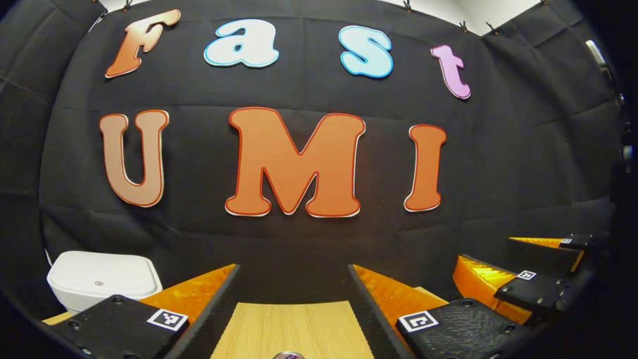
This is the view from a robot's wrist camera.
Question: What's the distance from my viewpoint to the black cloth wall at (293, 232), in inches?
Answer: 18.9 inches.

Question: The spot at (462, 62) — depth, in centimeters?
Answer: 53.3 centimeters.

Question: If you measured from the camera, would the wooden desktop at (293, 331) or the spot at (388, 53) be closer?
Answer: The wooden desktop at (293, 331).

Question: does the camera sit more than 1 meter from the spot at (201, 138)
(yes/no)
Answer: No.

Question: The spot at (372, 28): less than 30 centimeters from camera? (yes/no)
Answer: No.

